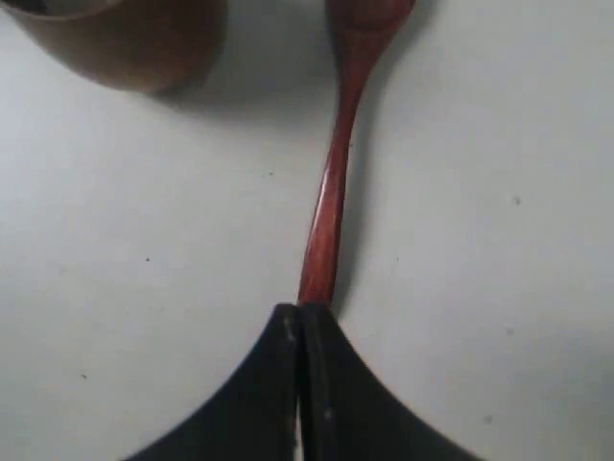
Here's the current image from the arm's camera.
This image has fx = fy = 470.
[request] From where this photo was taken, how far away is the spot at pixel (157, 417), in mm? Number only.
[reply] 205
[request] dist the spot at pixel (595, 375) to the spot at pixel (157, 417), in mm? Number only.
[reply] 185
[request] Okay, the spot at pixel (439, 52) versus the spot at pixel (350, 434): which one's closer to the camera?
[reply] spot at pixel (350, 434)
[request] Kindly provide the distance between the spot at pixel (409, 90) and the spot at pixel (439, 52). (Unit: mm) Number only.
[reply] 22
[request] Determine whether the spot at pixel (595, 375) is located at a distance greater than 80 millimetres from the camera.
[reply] yes
